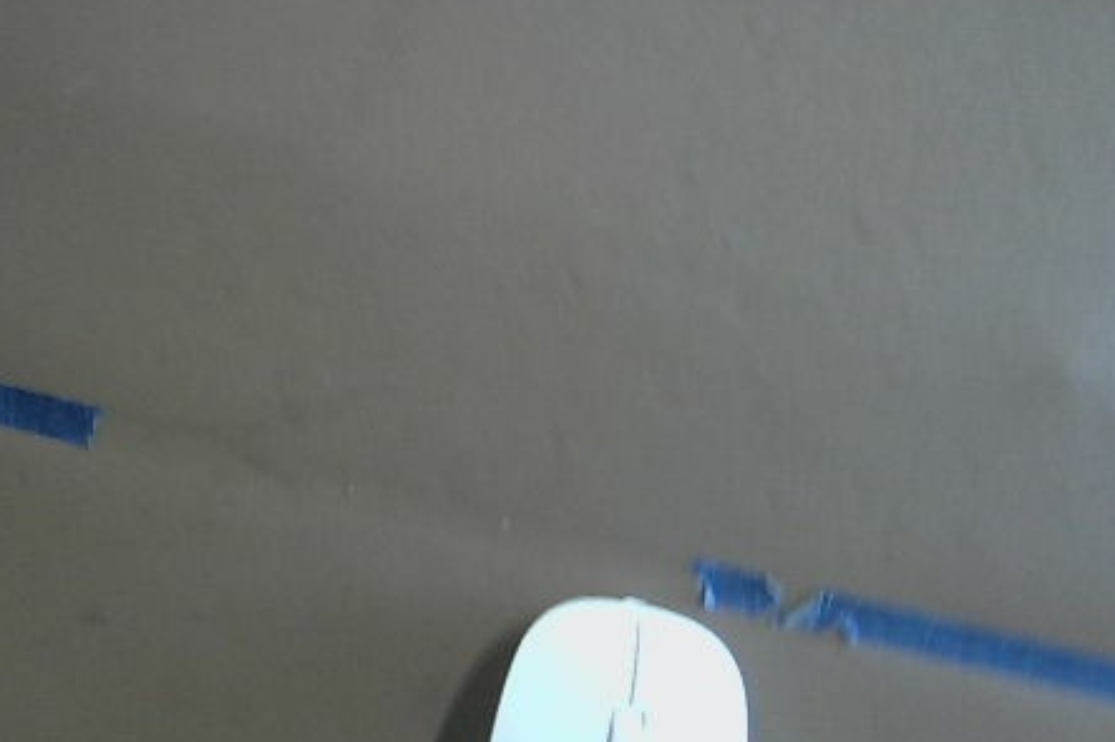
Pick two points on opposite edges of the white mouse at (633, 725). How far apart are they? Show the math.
True size ≈ 5.6 cm
Opposite edges: (494, 725), (746, 725)
Apparent size = 746 - 494 = 252 px
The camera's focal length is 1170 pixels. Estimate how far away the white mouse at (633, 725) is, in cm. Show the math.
Distance = focal length × true size / apparent size = 1170 × 5.6 / 252 = 26.0 cm
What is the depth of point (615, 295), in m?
0.276
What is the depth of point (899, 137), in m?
0.276
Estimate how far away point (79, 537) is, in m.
0.276
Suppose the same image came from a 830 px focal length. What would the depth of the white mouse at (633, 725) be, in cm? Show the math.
Distance = focal length × true size / apparent size = 830 × 5.6 / 252 = 18.4 cm
